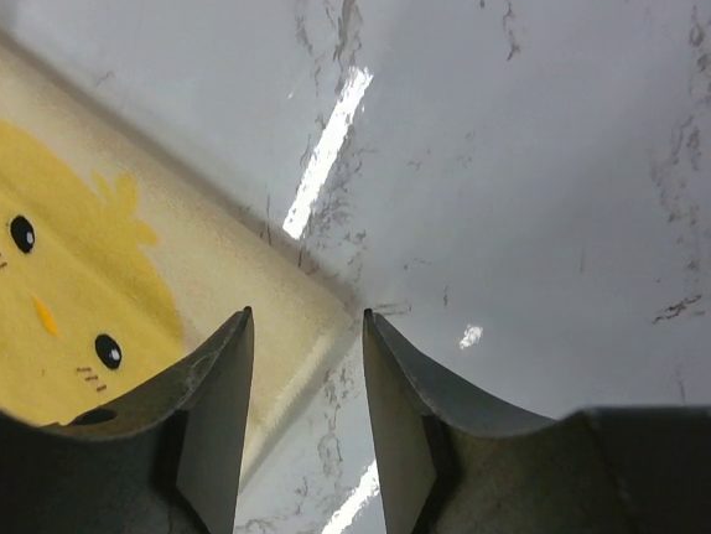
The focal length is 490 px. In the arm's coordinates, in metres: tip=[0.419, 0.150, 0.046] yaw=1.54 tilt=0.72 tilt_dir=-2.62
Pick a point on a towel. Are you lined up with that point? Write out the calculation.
Towel: pixel (79, 269)
Spot straight below the gripper: (344, 293)
Offset right in the image ~ -0.134 m
Offset up in the image ~ -0.006 m (as if seen from straight overhead; perspective puts the point's pixel above the landing spot)
Image right, in the arm's axes = (cos(yaw), sin(yaw)) = (cos(1.54), sin(1.54)) = (0.031, 1.000)
Image up, in the arm's axes = (-sin(yaw), cos(yaw)) = (-1.000, 0.031)
Move = offset right * image right + offset up * image up = -0.134 * (0.031, 1.000) + (-0.006) * (-1.000, 0.031) = (0.002, -0.134) m
New position = tip + move = (0.419, 0.150) + (0.002, -0.134) = (0.421, 0.016) m
Length of the move = sqrt(0.002**2 + (-0.134)**2) = 0.134 m
Lined up (within 0.02 m)? 0.134 >= 0.02, so no
